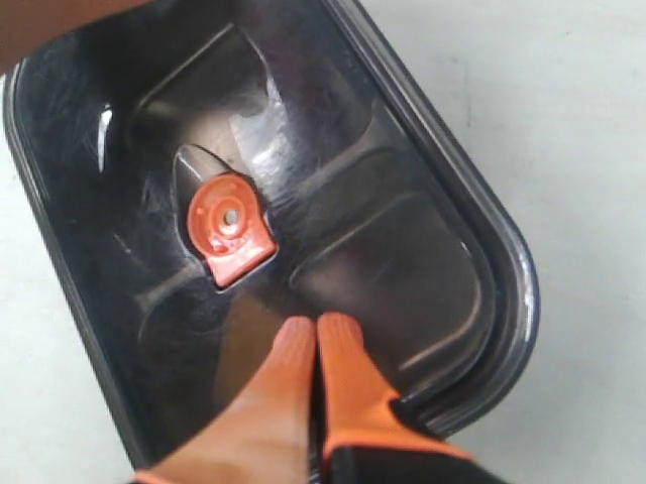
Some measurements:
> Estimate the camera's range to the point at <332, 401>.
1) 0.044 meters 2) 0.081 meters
2
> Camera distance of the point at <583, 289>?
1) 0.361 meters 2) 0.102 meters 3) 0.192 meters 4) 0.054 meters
3
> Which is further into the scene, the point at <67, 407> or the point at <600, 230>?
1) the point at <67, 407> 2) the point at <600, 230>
1
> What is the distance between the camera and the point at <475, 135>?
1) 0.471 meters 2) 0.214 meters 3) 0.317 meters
2
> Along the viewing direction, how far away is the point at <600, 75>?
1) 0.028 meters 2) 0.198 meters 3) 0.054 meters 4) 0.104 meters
2
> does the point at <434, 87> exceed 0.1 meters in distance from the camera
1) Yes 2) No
1
